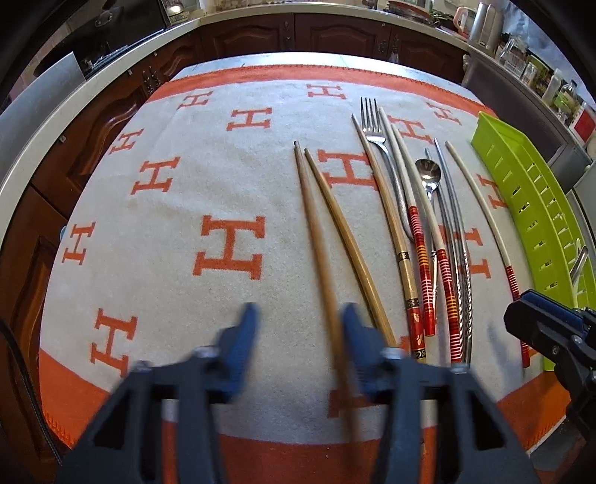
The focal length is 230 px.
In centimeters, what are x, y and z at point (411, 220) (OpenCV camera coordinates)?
(8.2, -2.3, 14.8)

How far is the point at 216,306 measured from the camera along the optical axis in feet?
0.421

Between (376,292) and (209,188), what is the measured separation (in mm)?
143

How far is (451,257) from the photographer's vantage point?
0.138 metres

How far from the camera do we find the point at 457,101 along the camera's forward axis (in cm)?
26.1

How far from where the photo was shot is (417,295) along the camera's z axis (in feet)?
0.407

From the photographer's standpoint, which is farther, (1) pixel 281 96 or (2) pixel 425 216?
(1) pixel 281 96

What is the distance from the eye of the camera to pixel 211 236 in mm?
148

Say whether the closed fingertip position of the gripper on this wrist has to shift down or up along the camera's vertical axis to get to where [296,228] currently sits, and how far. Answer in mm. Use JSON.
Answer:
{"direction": "up", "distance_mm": 51}

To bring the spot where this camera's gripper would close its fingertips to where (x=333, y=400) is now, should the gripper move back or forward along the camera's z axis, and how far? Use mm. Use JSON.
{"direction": "back", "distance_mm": 25}

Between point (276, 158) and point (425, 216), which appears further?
point (276, 158)

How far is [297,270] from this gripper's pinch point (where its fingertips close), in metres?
0.025

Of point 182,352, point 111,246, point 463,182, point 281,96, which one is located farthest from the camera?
point 281,96

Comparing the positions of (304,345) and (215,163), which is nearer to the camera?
(304,345)

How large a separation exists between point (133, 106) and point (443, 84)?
2.244ft

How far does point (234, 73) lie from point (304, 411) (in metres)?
0.425

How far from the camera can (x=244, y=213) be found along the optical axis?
0.511 ft

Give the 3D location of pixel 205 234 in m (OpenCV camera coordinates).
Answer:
(-0.063, -0.012, 0.149)

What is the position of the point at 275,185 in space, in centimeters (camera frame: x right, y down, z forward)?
(-1.6, -5.0, 16.6)

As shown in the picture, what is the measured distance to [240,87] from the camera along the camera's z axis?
24.6cm

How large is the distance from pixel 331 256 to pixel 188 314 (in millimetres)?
96

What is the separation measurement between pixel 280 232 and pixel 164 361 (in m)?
0.114

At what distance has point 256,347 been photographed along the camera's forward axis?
119 millimetres

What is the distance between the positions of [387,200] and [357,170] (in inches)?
1.49

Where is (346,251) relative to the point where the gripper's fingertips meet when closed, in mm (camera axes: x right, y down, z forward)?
(32, -35, 12)

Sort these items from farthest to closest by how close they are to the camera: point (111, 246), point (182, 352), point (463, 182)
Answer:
point (463, 182), point (111, 246), point (182, 352)

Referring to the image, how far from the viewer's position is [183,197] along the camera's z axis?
0.537ft
